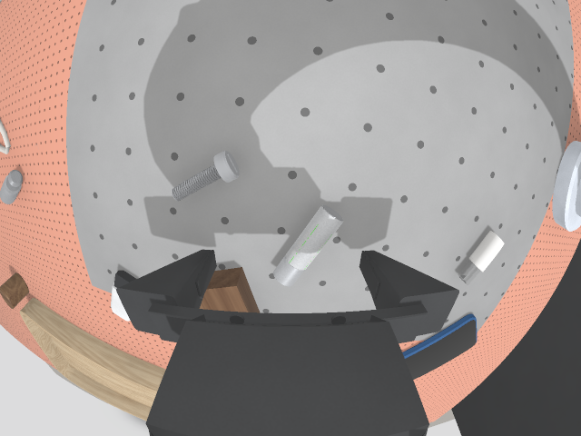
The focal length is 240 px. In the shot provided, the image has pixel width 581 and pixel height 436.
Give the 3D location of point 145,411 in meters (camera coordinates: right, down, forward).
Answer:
(-0.255, 0.339, 0.267)

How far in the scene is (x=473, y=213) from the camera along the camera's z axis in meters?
0.131

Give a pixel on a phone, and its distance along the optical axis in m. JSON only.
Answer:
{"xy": [442, 347], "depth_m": 0.179}

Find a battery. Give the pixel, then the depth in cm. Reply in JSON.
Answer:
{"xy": [308, 245], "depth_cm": 12.4}

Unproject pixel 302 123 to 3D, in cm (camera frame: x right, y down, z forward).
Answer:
(0.6, -4.7, 11.2)

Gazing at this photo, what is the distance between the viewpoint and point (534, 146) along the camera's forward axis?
10.8 cm

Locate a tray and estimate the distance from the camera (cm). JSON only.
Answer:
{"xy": [99, 356], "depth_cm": 18.0}

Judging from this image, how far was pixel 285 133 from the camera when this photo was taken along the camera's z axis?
0.374 feet

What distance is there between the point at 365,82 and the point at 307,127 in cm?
3.9

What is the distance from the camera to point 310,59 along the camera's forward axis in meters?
0.099

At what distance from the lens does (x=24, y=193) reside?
123 mm

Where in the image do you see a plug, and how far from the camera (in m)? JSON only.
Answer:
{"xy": [115, 302], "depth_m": 0.150}

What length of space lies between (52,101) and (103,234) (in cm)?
11.2

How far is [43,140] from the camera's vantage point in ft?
0.351

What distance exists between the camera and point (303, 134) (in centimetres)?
11.4

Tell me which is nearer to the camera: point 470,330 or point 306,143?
point 306,143

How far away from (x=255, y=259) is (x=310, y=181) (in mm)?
58

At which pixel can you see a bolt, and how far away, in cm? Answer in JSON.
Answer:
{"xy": [209, 175], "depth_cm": 11.1}

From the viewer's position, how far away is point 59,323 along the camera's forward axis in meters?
0.181

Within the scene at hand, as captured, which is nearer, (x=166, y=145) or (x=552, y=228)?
(x=166, y=145)

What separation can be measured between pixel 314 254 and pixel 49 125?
0.214m

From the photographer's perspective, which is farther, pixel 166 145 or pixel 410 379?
pixel 166 145
